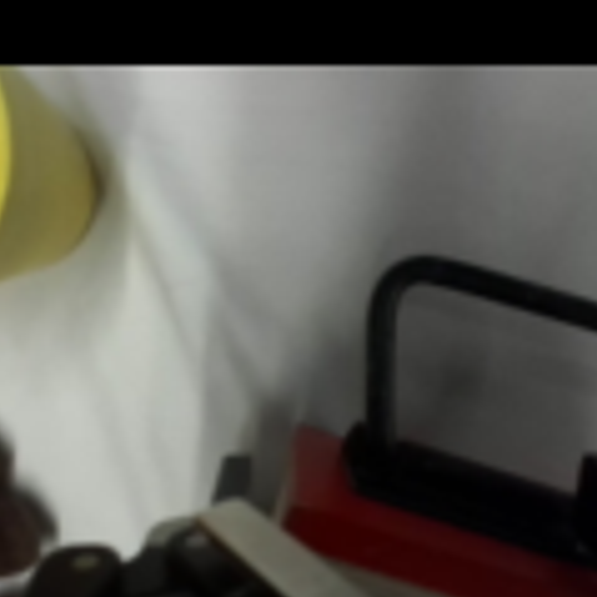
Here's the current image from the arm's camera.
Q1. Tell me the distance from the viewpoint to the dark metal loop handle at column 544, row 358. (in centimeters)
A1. That's 20.5 centimeters.

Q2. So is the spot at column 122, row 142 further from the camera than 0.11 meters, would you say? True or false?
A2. true

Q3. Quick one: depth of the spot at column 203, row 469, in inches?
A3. 8.3 inches from the camera.

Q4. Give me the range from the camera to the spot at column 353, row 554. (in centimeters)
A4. Looks like 13.9 centimeters.

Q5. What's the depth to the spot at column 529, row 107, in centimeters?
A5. The depth is 20.5 centimeters.

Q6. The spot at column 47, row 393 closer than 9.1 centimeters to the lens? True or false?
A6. false

